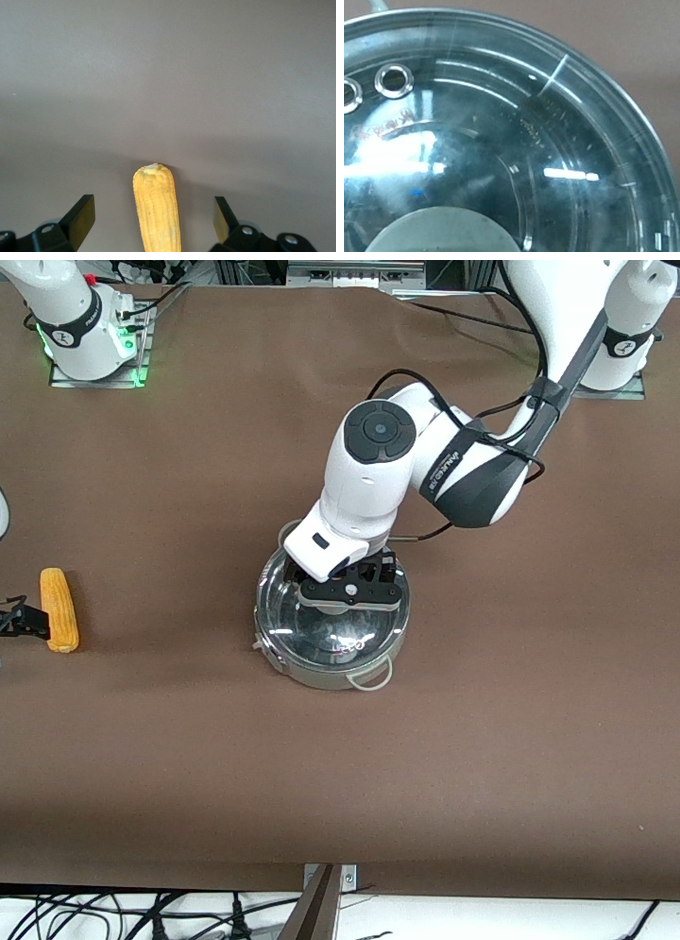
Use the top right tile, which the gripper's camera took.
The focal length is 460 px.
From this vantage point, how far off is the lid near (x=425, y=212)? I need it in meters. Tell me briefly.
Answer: The lid near (x=425, y=212) lies at roughly 0.176 m from the camera.
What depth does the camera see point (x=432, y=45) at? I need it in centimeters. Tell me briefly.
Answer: Point (x=432, y=45) has a depth from the camera of 19.5 cm.
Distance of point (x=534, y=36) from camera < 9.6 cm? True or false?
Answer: false
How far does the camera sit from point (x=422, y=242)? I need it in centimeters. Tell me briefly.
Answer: From the viewpoint of this photo, point (x=422, y=242) is 17.1 cm away.
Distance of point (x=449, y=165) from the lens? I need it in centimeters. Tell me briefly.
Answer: Seen from the camera, point (x=449, y=165) lies at a depth of 20.1 cm.
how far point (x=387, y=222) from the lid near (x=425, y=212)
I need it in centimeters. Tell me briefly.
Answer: The distance from point (x=387, y=222) to the lid near (x=425, y=212) is 2.4 cm.
